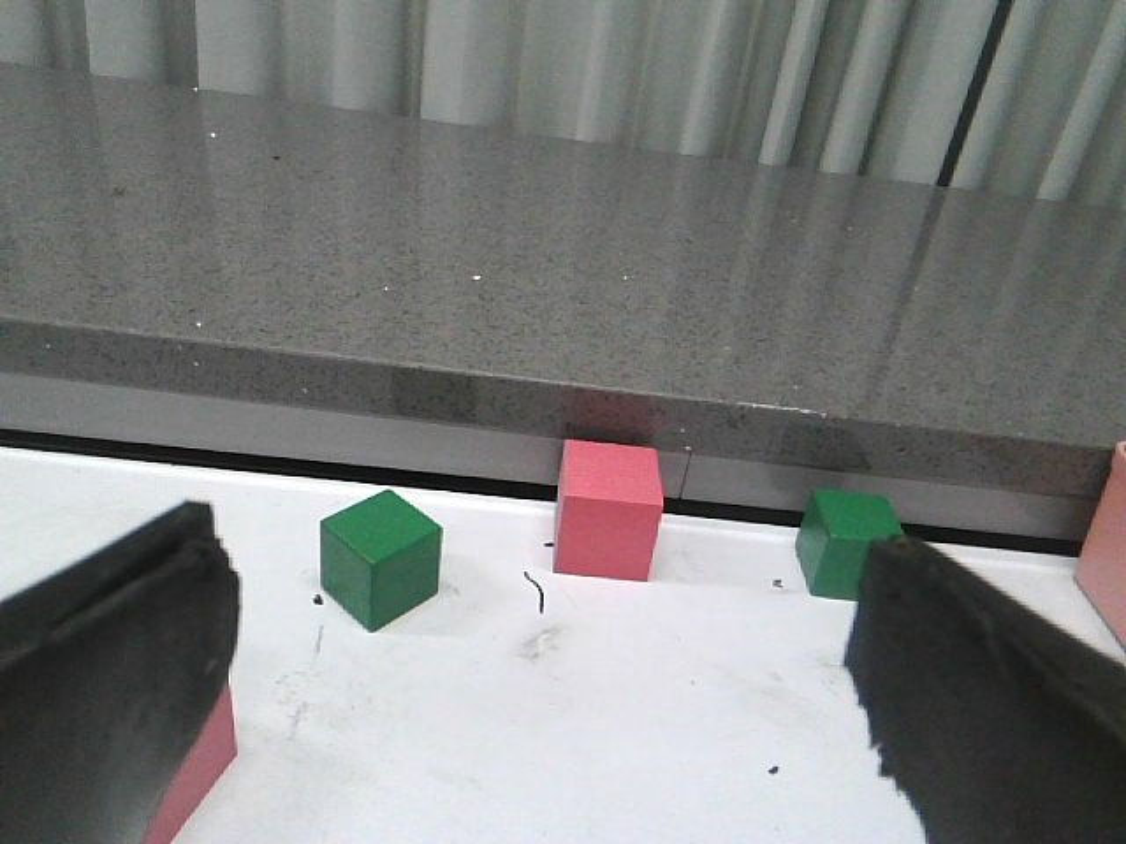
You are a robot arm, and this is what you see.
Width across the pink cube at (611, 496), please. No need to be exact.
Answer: about 60 mm
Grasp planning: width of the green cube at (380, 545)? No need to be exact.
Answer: about 74 mm
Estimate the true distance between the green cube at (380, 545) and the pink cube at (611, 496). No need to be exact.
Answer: about 133 mm
